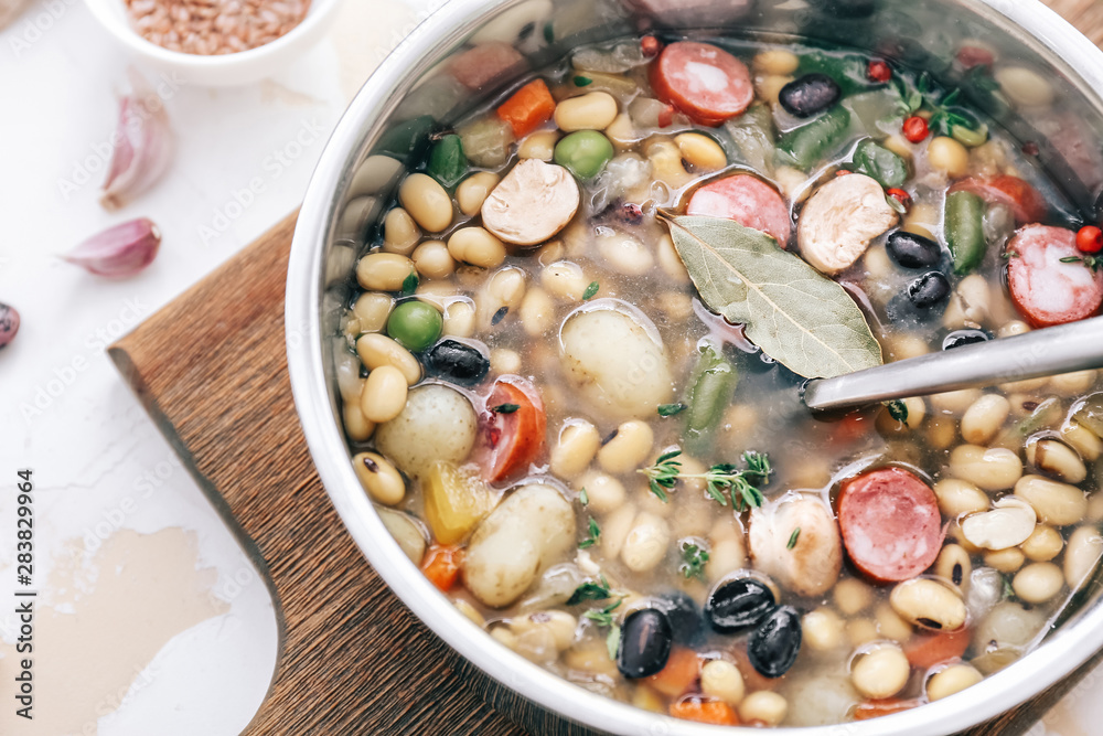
Can you estimate how far the black-eyed pea @ <929, 604> is from the mushroom slice @ <531, 203> (cm)? Reply in plain English. -> Roughly 11.9 centimeters in a straight line.
Ignore everything else; how wide is the sliced sausage @ <890, 524> (cm)? Reply in plain English. -> The sliced sausage @ <890, 524>: about 2.3 centimeters.
Before I do anything, I need to know how wide the black-eyed pea @ <929, 604> is. (Unit: cm) Reply in plain English. -> Close to 1.0 centimeters.
how wide would u say the black bean @ <775, 642> is
(Unit: cm) Reply in plain English. -> Approximately 1.0 centimeters.
How wide should I open the fingers to get around the mushroom slice @ <531, 203> (cm)? Reply in plain English. -> I'd put it at 1.7 centimeters.
From end to end, how long is the black-eyed pea @ <929, 604> (cm)? Reply in plain English. -> About 1.6 centimeters.
Estimate the actual length of the black bean @ <775, 642>. (Unit: cm) Reply in plain English. -> 1.5 centimeters, roughly.
What's your best estimate of how long the carrot slice @ <705, 711> is (cm)? Reply in plain English. -> That's around 1.4 centimeters.
